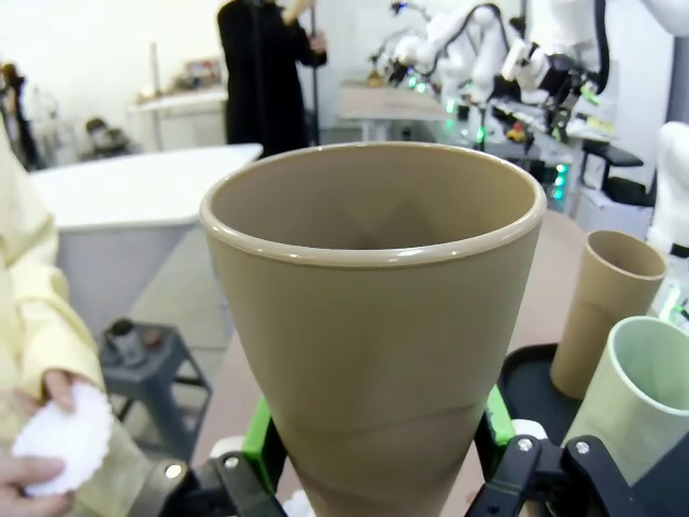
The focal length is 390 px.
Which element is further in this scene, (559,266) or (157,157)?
(157,157)

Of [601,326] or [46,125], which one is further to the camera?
[46,125]

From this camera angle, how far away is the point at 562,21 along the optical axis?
55.6 centimetres

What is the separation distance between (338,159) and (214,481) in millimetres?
95

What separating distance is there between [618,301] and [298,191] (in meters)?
0.287

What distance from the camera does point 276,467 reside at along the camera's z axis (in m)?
0.109

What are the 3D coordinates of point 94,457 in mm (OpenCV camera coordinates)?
(-177, 137, 215)

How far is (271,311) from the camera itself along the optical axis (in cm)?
6.7

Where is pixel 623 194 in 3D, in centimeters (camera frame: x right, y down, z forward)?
(156.6, -39.5, 177.5)

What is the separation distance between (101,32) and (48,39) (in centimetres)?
77.9

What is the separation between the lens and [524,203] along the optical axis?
85 millimetres

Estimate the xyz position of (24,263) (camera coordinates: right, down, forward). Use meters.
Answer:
(-0.372, -0.002, 0.349)

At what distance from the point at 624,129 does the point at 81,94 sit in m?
5.966

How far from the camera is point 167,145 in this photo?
318.2 centimetres

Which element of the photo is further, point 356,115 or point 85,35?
point 85,35

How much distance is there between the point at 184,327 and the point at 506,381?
5.325 feet

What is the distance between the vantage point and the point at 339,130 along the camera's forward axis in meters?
4.475

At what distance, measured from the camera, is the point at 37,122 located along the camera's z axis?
11.371 feet

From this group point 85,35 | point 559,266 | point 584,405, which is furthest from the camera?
point 85,35

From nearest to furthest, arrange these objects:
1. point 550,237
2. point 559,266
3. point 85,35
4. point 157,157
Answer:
point 559,266 < point 550,237 < point 157,157 < point 85,35

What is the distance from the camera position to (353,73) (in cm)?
425.8

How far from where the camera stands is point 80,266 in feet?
3.320

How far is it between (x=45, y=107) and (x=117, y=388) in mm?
4623
